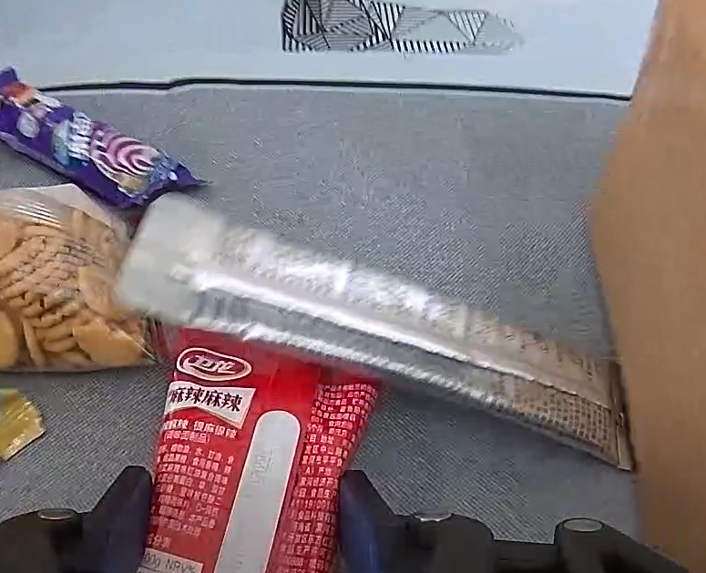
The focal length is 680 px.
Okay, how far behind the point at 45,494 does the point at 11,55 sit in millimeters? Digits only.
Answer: 146
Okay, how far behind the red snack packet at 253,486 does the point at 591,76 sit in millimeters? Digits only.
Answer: 176
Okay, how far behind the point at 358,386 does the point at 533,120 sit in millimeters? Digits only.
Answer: 129
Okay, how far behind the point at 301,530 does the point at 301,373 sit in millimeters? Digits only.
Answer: 24
